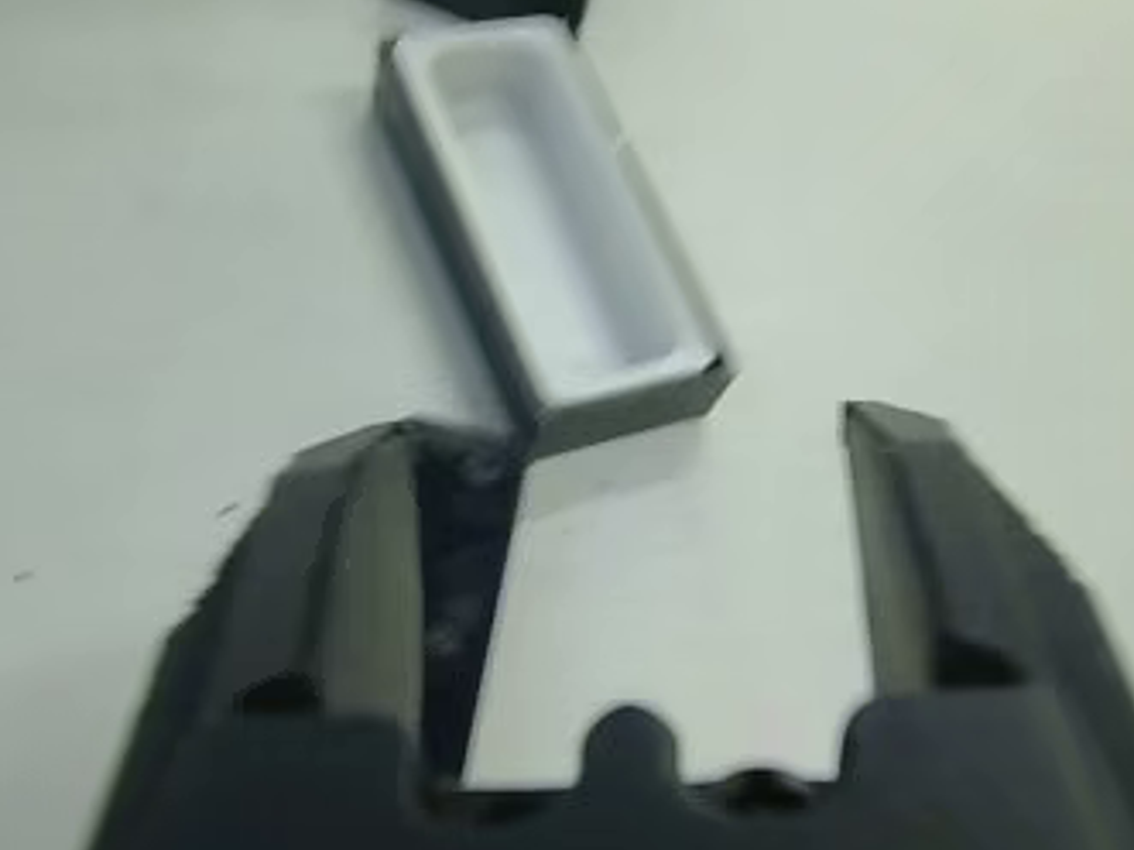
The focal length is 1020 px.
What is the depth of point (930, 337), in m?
0.281
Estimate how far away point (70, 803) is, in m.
0.171
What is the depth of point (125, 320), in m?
0.211
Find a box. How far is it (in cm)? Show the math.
Pixel: (549, 245)
Edge pixels: (461, 26), (641, 430)
Span in pixels = sqrt((641 - 461)^2 + (430 - 26)^2) = 442 px
True span ≈ 10.7 cm
Depth = focal length * true span / span in pixels = 1020 * 10.7 / 442 = 24.7 cm
